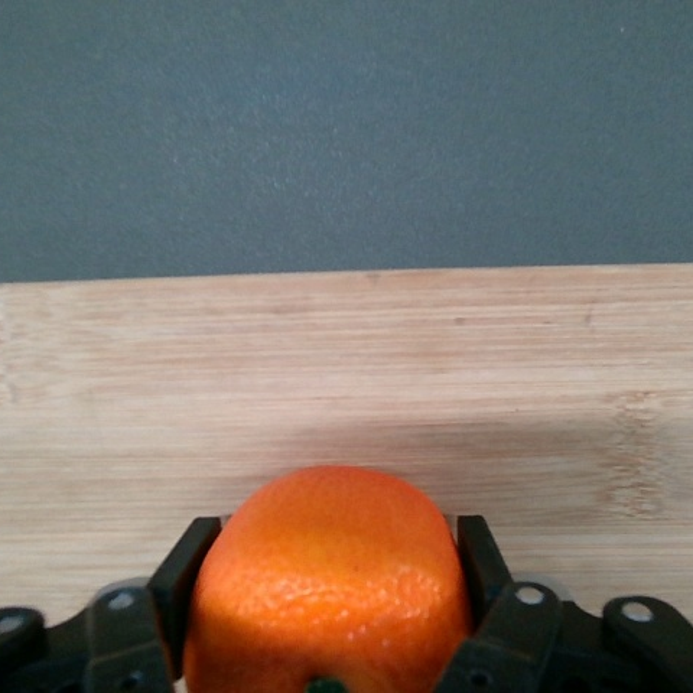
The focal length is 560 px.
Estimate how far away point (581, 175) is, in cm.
16.3
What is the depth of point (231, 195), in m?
0.17
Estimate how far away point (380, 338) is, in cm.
15.6
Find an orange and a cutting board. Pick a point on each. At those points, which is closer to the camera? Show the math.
Orange: at (329, 578), depth ≈ 10.9 cm
Cutting board: at (630, 417), depth ≈ 15.5 cm
Comparison: 10.9 < 15.5
Closer: orange
